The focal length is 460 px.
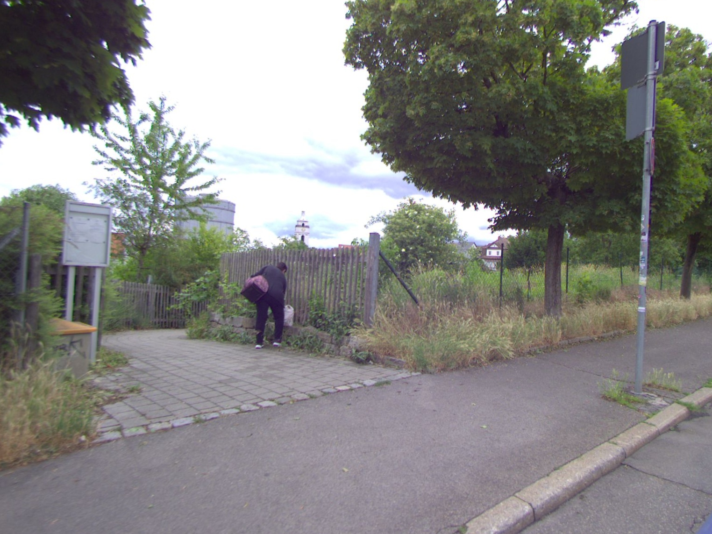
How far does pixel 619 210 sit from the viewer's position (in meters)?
7.34

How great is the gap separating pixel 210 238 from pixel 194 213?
3.29 meters

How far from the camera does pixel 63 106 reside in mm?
3383

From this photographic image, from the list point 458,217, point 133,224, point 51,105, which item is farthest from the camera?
point 458,217

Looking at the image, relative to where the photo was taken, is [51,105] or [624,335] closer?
[51,105]

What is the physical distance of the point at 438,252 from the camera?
68.6ft

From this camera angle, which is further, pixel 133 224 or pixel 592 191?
pixel 133 224

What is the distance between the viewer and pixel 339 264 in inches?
284

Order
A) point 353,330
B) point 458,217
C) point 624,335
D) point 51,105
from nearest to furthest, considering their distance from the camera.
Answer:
point 51,105 < point 353,330 < point 624,335 < point 458,217

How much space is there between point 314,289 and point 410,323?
66.6 inches

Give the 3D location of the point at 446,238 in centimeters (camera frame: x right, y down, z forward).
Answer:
(429, -127, 2163)

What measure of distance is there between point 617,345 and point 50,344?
8417 millimetres

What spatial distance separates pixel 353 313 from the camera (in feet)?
22.4

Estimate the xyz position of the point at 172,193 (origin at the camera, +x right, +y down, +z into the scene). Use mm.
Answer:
(-5309, -2060, 13677)

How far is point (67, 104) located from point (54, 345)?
264cm

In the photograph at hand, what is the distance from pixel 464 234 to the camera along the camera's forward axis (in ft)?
70.0

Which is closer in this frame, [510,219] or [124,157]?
[510,219]

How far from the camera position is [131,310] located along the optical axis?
12778 millimetres

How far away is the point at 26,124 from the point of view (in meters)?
3.76

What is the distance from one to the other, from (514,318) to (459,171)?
265 centimetres

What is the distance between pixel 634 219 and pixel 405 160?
13.0ft

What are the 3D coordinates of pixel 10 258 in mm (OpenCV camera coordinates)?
(-3124, -77, 4335)

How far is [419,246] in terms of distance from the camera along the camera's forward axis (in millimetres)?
21070
